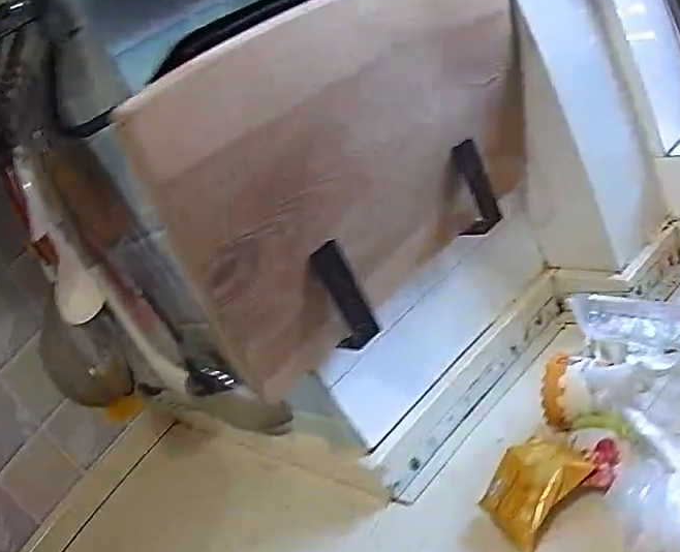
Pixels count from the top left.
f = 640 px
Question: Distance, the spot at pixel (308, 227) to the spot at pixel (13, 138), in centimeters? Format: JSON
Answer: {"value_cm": 38.1}

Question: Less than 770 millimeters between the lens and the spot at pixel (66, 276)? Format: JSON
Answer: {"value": true}

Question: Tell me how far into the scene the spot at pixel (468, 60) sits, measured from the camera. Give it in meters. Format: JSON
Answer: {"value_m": 0.450}

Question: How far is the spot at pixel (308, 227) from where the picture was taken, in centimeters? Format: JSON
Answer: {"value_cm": 40.1}

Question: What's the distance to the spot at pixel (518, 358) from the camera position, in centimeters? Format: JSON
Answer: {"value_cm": 57.3}

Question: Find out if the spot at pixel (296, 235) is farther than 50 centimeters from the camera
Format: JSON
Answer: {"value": false}

